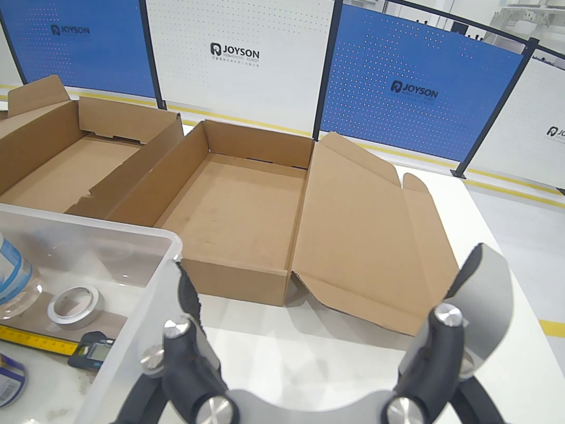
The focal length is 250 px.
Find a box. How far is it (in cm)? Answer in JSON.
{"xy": [259, 207], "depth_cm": 41.7}
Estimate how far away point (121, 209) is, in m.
0.29
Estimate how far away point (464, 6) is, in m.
2.17
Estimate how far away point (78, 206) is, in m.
0.28
